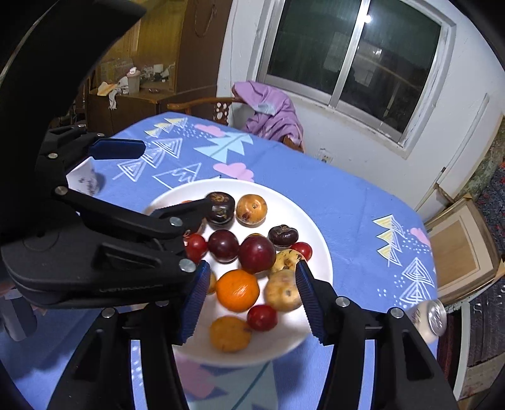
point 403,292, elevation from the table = 0.0 cm.
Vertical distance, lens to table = 23.3 cm.
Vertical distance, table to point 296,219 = 2.3 cm.
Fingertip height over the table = 11.2 cm.
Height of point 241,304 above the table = 3.9 cm.
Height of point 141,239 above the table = 15.6 cm.
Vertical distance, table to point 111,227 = 16.6 cm.
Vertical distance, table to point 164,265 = 15.5 cm.
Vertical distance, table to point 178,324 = 14.7 cm.
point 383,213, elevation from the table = 0.0 cm.
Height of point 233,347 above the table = 3.4 cm.
